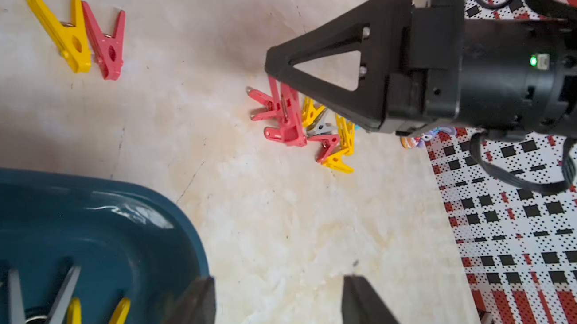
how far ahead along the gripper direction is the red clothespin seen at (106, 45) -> ~15.2 centimeters
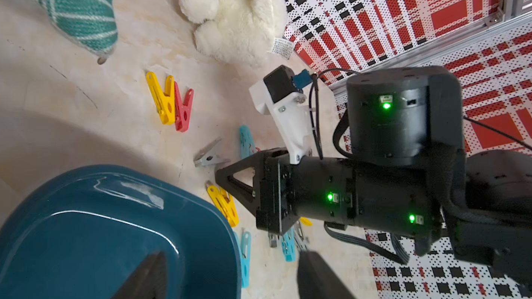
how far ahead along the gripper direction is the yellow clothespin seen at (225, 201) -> ~17.1 centimeters
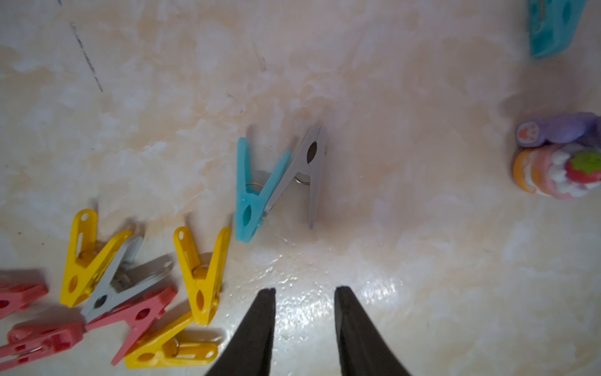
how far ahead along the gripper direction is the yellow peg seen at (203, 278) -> ~2.8 centimeters
